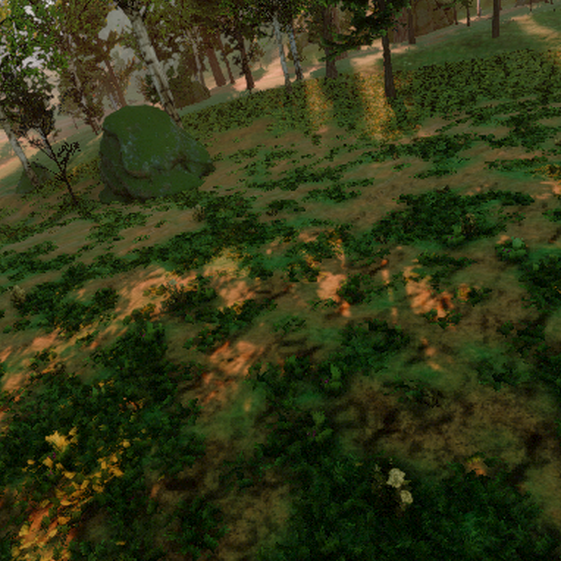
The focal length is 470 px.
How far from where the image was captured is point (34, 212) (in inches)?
1207

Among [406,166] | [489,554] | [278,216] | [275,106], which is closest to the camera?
[489,554]

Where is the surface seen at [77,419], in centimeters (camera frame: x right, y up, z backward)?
(-436, -295, -965)

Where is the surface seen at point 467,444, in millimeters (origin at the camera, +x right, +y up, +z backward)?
(2885, -2553, -7479)

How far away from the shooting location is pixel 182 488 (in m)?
7.71

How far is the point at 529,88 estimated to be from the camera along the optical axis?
94.9ft

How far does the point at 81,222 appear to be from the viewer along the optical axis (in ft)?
81.3

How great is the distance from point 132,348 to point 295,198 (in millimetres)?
11787

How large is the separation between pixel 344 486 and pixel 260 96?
34066 millimetres

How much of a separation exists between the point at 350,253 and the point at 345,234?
1.71m

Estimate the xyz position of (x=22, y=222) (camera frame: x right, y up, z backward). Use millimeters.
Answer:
(-16807, 3782, -29497)

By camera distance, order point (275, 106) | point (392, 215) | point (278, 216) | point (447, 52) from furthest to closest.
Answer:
point (447, 52), point (275, 106), point (278, 216), point (392, 215)

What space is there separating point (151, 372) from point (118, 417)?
1507 mm

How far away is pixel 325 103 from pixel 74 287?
23.5 meters

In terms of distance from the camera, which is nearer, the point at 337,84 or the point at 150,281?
the point at 150,281

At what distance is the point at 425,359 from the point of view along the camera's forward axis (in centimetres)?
959

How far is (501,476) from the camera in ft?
22.4

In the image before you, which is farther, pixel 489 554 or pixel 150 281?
pixel 150 281

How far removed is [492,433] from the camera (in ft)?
24.8

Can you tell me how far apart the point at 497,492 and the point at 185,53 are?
52.7 m

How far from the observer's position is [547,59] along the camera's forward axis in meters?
31.5

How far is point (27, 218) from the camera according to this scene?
98.5ft
